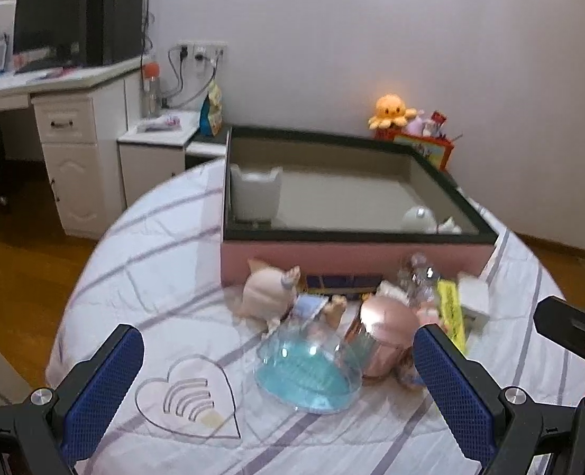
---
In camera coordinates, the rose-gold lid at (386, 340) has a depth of 191 mm.
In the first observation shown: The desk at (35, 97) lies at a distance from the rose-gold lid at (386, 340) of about 1355 mm.
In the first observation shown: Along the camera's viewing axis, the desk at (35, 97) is 856 mm out.
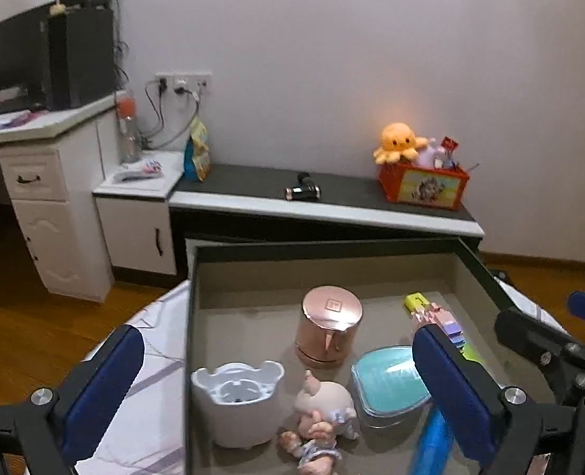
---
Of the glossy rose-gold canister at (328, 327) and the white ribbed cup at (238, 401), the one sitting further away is the glossy rose-gold canister.
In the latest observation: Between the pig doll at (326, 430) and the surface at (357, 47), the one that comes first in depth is the pig doll at (326, 430).
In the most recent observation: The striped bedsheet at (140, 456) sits 164 mm from the camera.
